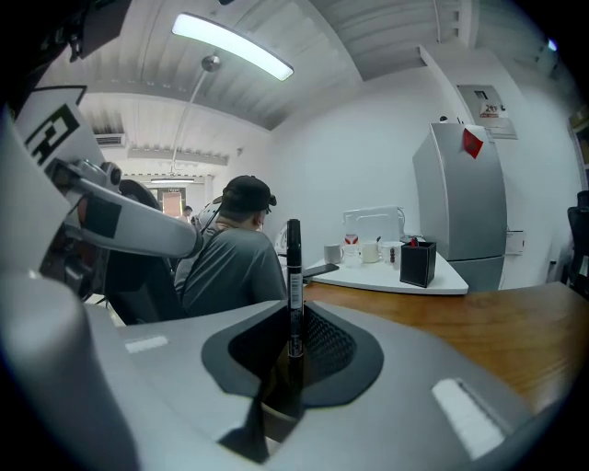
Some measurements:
How much more distant than the pen holder seen at column 418, row 264 is the spot at column 302, row 158 in feet? A rough figure will do. Spell it out. five feet
Distance of the spot at column 279, row 181 from the lens in feet? A rough figure will do. Spell it out. seven feet
is the spot at column 286, row 148 more distant from the lens than the spot at column 386, row 258 yes
For this photo, is the spot at column 395, row 192 or the spot at column 359, row 187 closer to the camera? the spot at column 395, row 192
Check: the spot at column 229, row 205 nearer than 2.3 feet to camera? yes
Quick check: how far is the spot at column 286, row 148 from the pen holder seen at column 418, row 264 in feet? A rough figure will do. Spell it out. seven feet
